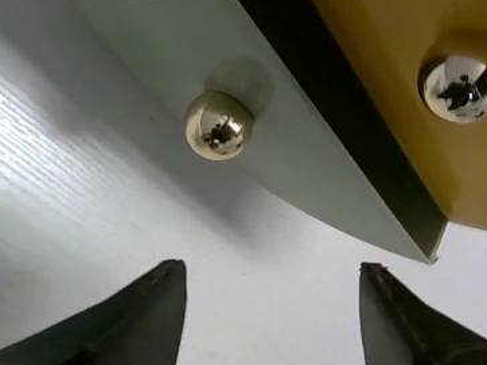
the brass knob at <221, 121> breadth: 2.1 centimeters
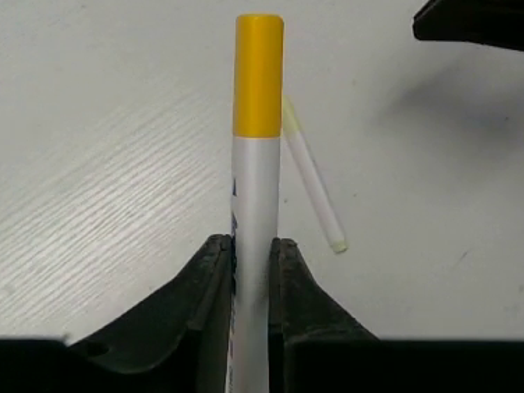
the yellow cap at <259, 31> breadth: 1.2 centimeters
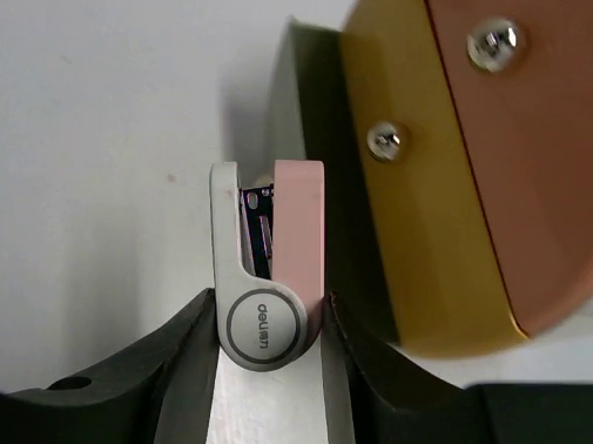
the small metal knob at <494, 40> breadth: 2.0 centimeters
